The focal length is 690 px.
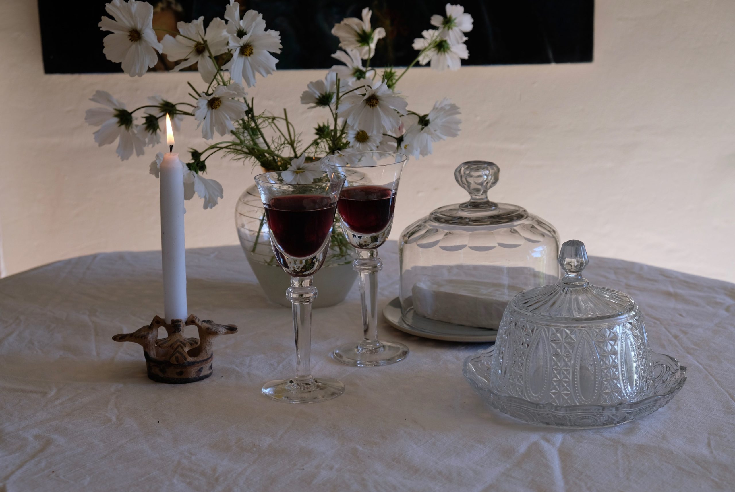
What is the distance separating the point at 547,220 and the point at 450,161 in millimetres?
418

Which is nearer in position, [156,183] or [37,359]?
[37,359]

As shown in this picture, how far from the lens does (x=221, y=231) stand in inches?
95.4

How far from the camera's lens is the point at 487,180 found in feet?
2.88

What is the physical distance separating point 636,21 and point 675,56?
174 mm

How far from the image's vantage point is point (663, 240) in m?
2.39

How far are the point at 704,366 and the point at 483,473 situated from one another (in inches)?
13.8

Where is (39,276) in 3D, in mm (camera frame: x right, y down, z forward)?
(-557, 51, 1169)

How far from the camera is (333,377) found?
0.76 metres

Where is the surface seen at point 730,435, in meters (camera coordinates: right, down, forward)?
(0.31, 0.16, 0.59)

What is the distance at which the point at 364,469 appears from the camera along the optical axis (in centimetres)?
55

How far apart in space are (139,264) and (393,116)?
661 mm

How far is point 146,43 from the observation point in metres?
0.79

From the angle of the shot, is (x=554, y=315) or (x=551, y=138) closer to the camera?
(x=554, y=315)

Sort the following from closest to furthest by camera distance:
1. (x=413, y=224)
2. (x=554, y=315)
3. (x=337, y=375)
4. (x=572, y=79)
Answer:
1. (x=554, y=315)
2. (x=337, y=375)
3. (x=413, y=224)
4. (x=572, y=79)

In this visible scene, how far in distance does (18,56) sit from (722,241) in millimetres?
2429

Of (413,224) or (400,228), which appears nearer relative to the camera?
(413,224)

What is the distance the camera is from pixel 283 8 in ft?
7.28

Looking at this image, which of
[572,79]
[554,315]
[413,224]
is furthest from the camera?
[572,79]

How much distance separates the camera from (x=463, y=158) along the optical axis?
92.8 inches

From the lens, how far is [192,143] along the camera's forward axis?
2.30 meters

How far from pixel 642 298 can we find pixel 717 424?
415mm

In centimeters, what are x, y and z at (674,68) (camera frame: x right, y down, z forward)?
(101, -59, 227)
